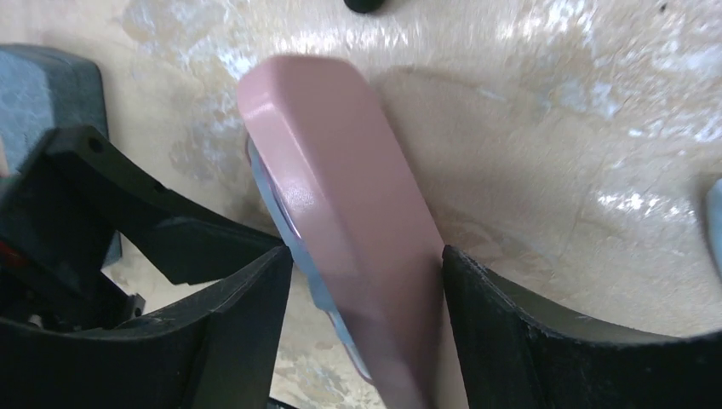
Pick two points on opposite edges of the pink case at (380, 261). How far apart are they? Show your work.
Actual span ≈ 11.6 cm
Opposite edges: (284, 56), (435, 376)
Apparent span = √((435 − 284)² + (376 − 56)²) = 354 px
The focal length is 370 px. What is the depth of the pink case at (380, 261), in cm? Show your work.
Distance = focal length × actual span ÷ apparent span = 370 × 11.6 ÷ 354 = 12.1 cm
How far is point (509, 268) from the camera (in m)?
0.17
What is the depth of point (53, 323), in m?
0.15
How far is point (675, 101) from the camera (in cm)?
12.7
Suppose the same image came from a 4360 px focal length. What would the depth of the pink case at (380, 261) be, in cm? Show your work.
Distance = focal length × actual span ÷ apparent span = 4360 × 11.6 ÷ 354 = 142.9 cm
